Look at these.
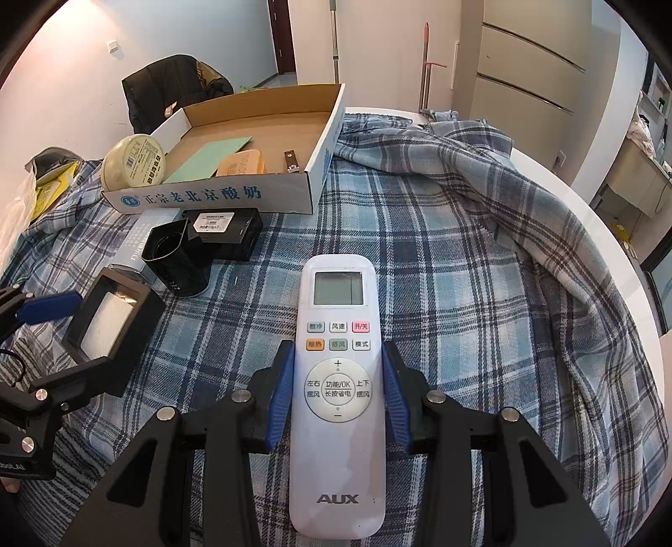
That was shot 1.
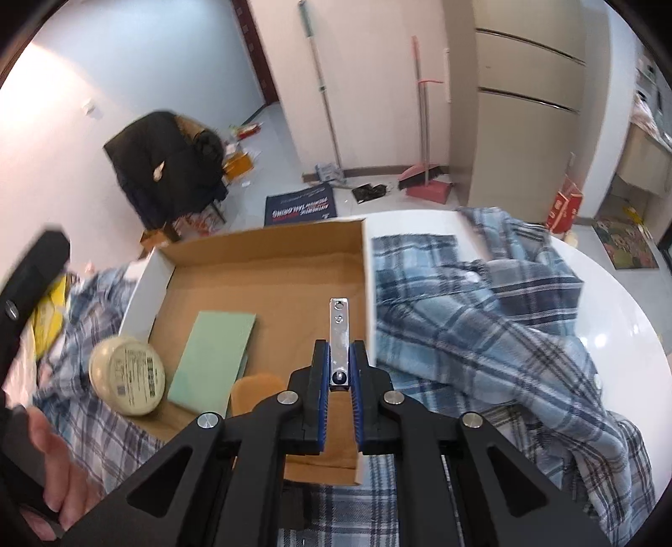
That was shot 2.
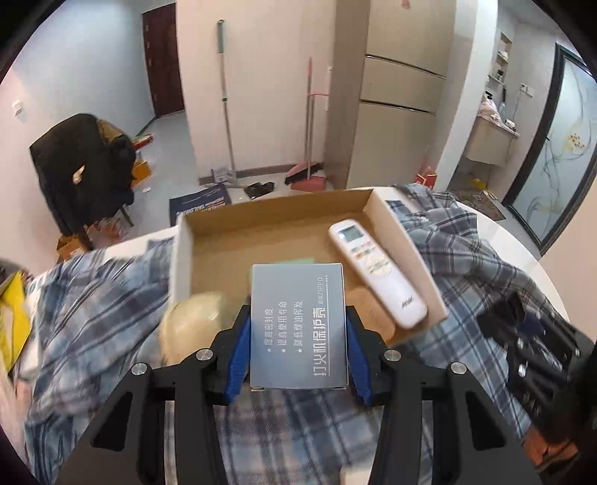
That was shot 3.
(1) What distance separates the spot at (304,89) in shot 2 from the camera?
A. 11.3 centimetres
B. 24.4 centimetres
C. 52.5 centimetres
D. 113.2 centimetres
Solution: D.
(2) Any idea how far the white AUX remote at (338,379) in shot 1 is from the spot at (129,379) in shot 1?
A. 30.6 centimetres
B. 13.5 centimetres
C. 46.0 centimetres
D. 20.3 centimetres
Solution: B.
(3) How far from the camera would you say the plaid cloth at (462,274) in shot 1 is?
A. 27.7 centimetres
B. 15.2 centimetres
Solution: B.
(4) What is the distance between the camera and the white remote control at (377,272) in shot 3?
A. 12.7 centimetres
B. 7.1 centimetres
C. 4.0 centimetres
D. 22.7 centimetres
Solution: D.
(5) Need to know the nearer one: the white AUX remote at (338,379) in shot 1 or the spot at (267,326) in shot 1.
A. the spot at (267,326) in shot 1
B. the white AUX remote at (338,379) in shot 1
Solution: B.
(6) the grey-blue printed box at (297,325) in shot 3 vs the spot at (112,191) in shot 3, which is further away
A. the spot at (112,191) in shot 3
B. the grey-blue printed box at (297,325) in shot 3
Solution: A.
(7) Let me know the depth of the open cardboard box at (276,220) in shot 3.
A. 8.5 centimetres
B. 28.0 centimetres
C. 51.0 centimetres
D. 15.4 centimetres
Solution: B.
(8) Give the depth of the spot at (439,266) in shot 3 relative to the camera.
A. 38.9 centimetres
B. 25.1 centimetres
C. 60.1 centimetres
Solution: B.
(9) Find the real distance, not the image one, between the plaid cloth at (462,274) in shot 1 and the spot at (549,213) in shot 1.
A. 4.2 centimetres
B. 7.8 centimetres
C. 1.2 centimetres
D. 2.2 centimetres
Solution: B.
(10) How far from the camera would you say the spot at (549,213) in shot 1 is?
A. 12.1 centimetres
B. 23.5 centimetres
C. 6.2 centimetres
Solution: A.
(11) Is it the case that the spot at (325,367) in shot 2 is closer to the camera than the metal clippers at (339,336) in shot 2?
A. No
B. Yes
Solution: B.
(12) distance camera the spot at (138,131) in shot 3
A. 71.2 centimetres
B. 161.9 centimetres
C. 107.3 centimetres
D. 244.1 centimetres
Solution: D.
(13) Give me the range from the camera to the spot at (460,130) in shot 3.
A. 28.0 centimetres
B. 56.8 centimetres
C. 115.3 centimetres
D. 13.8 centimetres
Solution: C.
